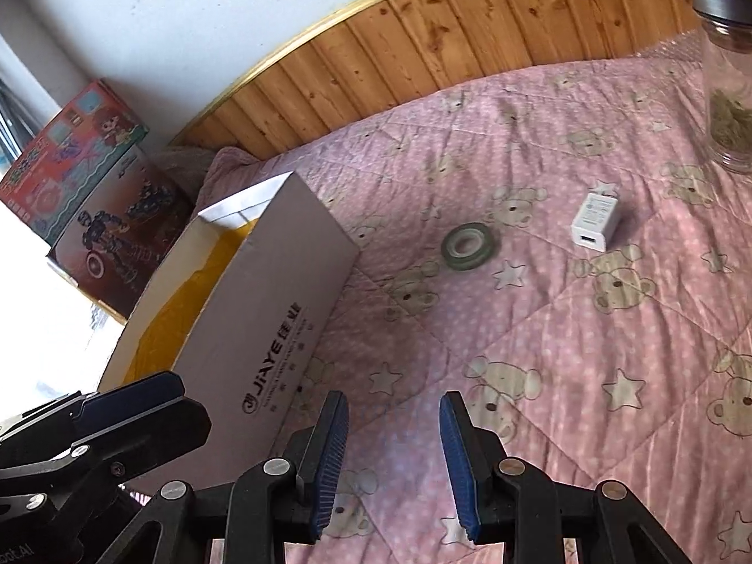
With pixel x growing to the right, is the x of the green tape roll minus the x of the white charger negative or positive?
[A] positive
[B] negative
Answer: B
If a tool must reach the green tape roll from the side facing the white charger, is that left or right, from the camera's view?
[A] left
[B] right
Answer: B
